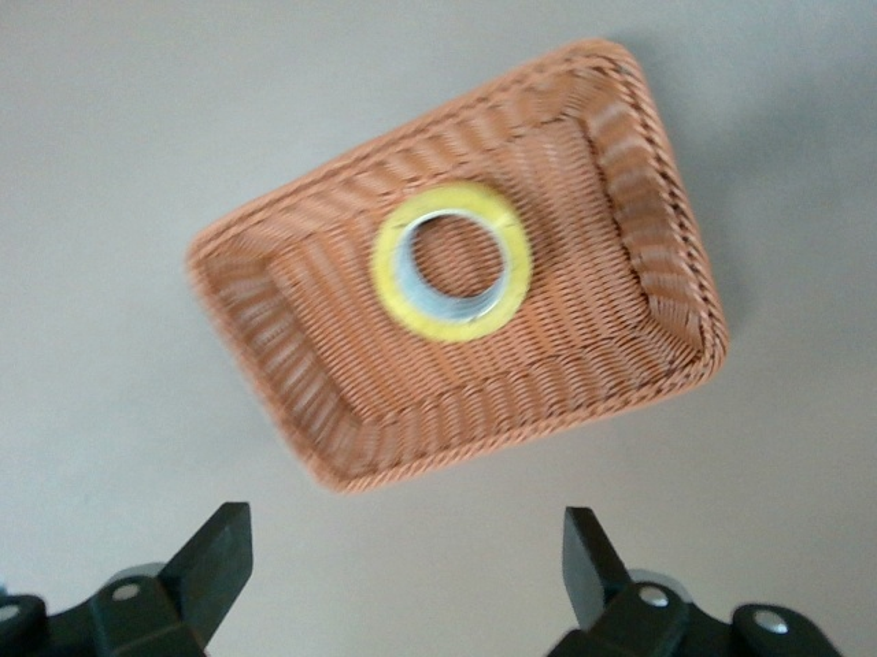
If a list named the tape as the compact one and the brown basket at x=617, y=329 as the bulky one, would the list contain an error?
no
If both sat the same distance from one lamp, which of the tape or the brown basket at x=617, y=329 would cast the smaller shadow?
the tape
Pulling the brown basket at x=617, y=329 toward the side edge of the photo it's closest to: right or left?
right
